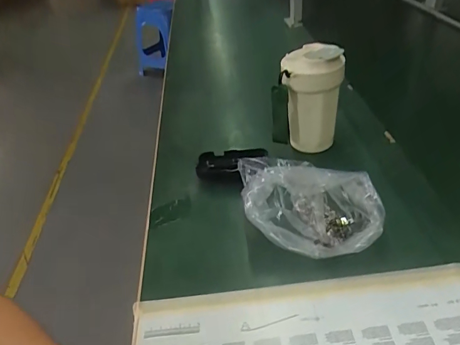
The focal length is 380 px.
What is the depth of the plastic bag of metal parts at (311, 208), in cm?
47.4
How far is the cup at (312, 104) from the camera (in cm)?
57.4
